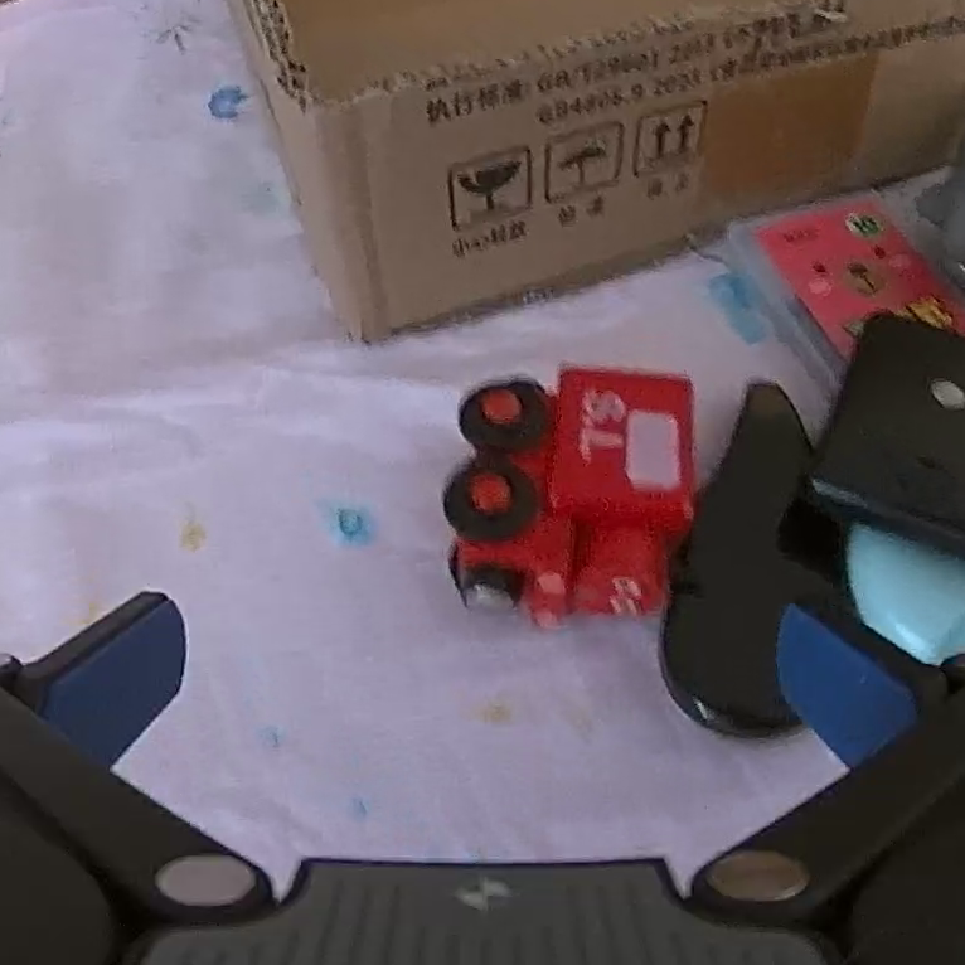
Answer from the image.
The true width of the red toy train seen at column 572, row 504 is 4.8cm.
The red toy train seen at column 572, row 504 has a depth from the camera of 17.9cm.
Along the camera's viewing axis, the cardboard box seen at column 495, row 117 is 19.6cm out.
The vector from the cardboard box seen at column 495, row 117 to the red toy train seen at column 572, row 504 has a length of 8.3cm.
